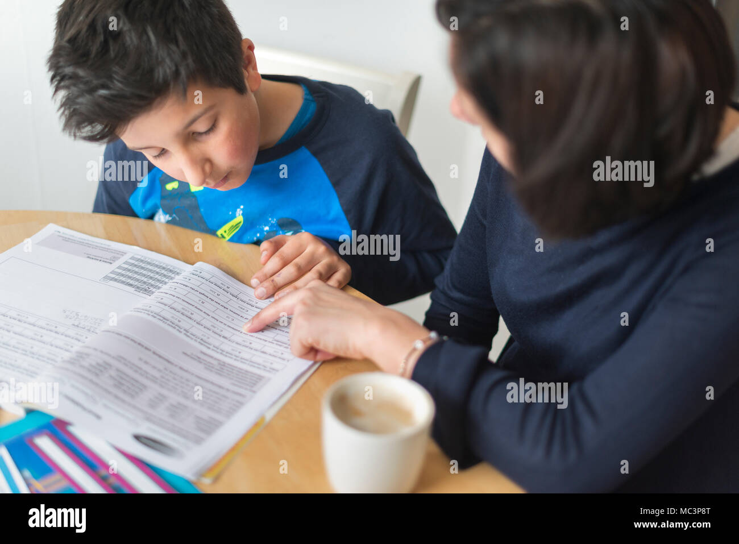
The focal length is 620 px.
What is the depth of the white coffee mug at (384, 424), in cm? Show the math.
Opposite edges: (377, 372), (377, 493)
True span ≈ 9.9 cm
Span in the image = 493 − 372 = 121 px
Distance = focal length × true span / span in the image = 620 × 9.9 / 121 = 50.7 cm
